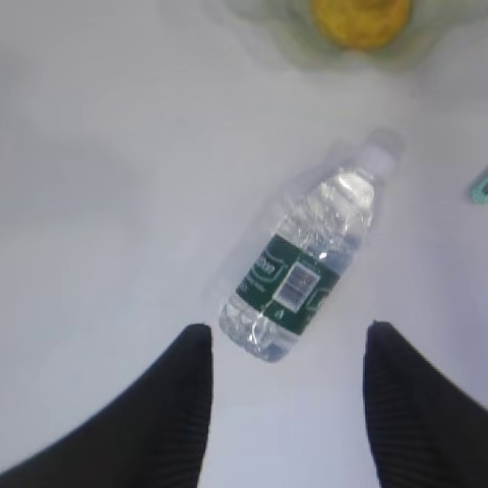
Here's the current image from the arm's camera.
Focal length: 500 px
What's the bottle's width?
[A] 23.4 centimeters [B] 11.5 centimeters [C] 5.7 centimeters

C

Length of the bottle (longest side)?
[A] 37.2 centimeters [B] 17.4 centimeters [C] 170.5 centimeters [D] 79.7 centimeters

B

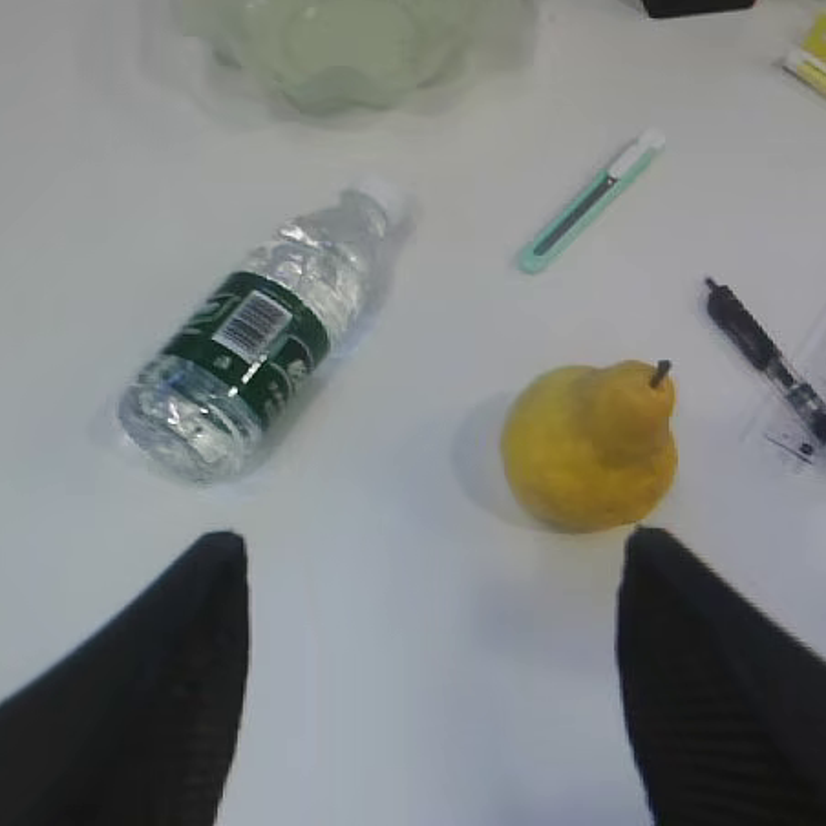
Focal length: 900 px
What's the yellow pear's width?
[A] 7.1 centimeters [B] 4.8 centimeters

A

